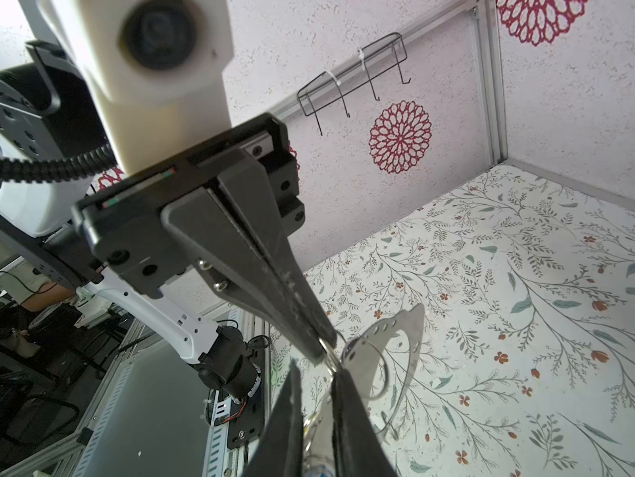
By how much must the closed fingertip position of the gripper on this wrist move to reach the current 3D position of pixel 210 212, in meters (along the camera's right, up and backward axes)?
(-0.042, 0.058, -0.011)

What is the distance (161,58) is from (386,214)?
0.75 m

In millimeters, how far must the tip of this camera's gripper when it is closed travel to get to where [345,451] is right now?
32

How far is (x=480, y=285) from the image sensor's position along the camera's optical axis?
475 mm

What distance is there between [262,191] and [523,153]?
78.6 centimetres

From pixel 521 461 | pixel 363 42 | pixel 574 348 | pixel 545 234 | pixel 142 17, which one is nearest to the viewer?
pixel 142 17

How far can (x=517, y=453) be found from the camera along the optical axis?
310 millimetres

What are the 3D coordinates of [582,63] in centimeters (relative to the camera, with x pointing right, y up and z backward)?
(46.1, 28.6, -45.3)

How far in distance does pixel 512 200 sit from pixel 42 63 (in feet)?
2.39

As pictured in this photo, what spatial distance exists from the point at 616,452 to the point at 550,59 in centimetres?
58.9

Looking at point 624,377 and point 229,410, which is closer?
point 624,377

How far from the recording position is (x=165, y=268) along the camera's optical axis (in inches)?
5.19

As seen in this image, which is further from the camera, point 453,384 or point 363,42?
point 363,42

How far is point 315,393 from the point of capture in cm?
47.3

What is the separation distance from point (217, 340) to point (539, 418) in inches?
18.24

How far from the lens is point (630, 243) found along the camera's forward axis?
409 millimetres

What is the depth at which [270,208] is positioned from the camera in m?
0.11

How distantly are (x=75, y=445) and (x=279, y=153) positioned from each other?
90.1cm

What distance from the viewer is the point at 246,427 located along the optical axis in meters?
0.48

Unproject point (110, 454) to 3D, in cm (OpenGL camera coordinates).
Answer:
(-45.0, -43.9, -59.4)

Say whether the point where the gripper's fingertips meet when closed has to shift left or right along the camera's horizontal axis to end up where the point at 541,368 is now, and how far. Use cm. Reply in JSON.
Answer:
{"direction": "right", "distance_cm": 29.6}

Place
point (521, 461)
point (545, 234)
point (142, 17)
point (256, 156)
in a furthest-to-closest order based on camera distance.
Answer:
point (545, 234), point (521, 461), point (256, 156), point (142, 17)

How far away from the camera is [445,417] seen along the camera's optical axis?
363 millimetres

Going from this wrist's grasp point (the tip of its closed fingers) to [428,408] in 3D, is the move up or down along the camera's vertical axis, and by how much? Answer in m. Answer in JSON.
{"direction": "down", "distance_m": 0.175}

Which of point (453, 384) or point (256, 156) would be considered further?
point (453, 384)

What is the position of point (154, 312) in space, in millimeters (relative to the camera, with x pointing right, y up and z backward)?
(-247, -104, -409)

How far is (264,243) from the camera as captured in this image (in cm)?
10.7
